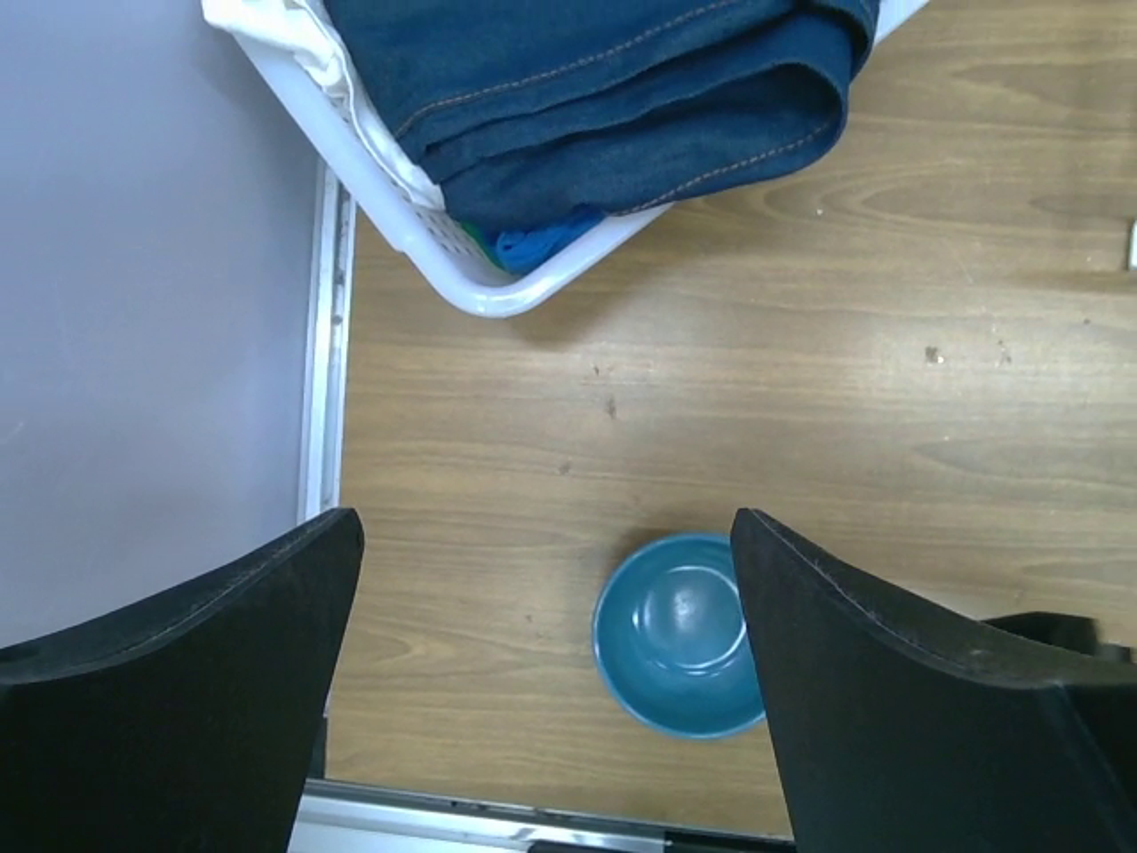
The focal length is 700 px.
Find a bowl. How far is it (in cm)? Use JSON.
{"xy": [668, 629], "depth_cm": 42.4}
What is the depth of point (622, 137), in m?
0.298
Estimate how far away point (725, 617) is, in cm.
42.0
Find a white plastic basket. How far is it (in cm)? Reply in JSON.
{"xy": [436, 244], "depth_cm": 33.8}
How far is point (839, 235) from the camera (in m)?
0.414
